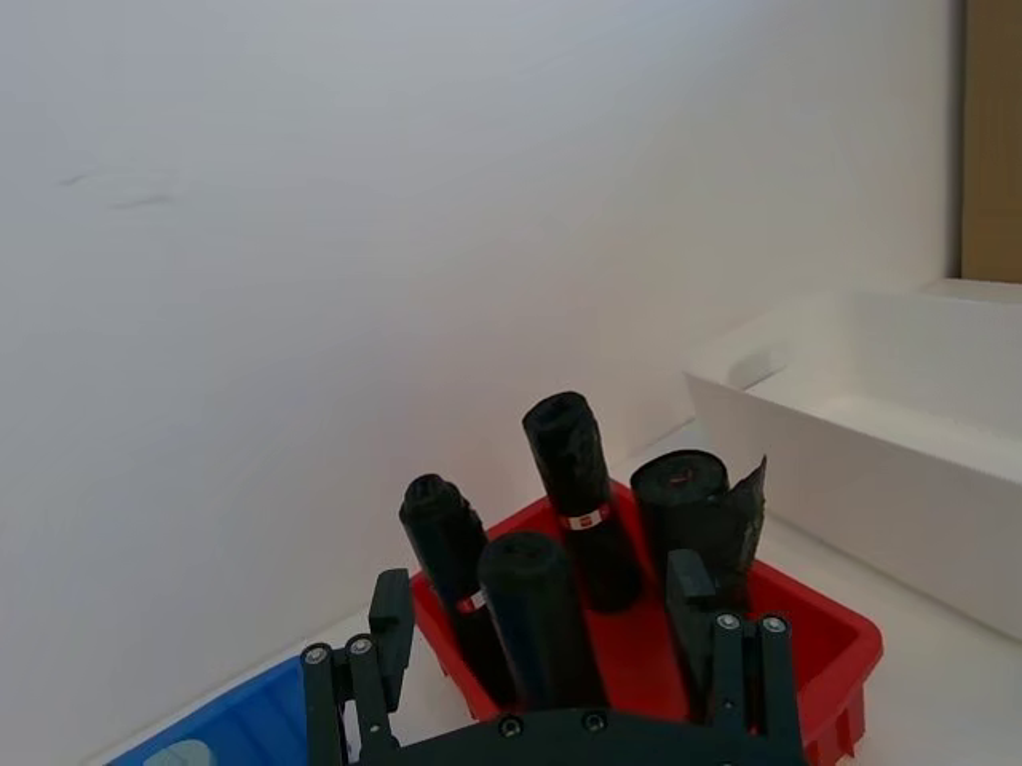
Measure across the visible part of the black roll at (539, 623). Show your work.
True span ≈ 3.6 cm
Endpoints: (501, 634), (581, 612)
Span in the image = √((581 - 501)² + (634 - 612)²) = 83 px
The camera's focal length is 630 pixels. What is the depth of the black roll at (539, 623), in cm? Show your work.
Depth = focal length × true span / span in the image = 630 × 3.6 / 83 = 27.3 cm
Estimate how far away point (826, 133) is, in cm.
66.3
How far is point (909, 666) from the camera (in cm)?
35.4
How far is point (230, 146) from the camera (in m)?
0.41
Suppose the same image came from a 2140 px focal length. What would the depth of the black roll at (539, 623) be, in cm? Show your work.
Depth = focal length × true span / span in the image = 2140 × 3.6 / 83 = 92.8 cm
